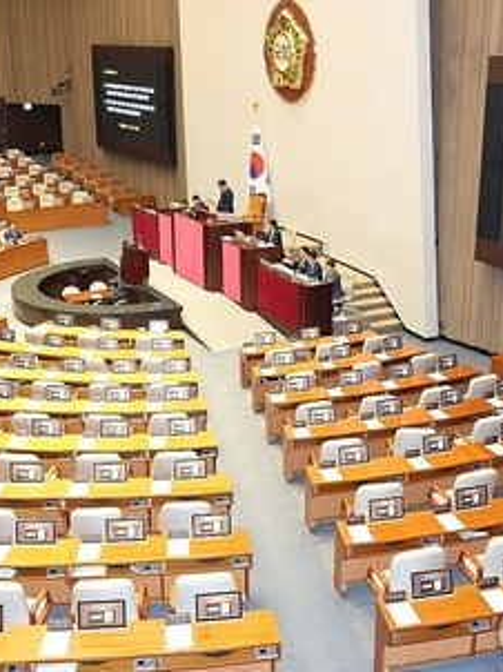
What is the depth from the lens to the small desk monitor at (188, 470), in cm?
857.0
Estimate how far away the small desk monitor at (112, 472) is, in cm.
843.8
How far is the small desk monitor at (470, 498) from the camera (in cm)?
795.7
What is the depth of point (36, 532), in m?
7.30
